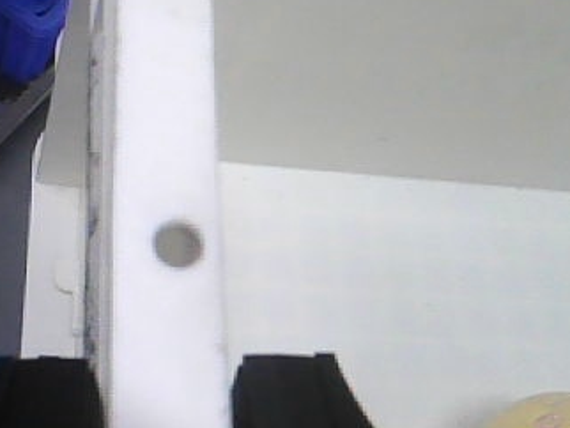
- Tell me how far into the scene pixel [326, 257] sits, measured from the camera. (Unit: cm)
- Maybe 36.8 cm.
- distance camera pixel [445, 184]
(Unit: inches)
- The camera is 15.1 in from pixel [445, 184].
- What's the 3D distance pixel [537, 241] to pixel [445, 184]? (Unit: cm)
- Approximately 4.9 cm.
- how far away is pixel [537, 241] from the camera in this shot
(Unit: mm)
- Roughly 399 mm from the viewpoint.
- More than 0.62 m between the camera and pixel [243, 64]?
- no
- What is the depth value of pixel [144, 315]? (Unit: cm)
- About 9.4 cm from the camera.
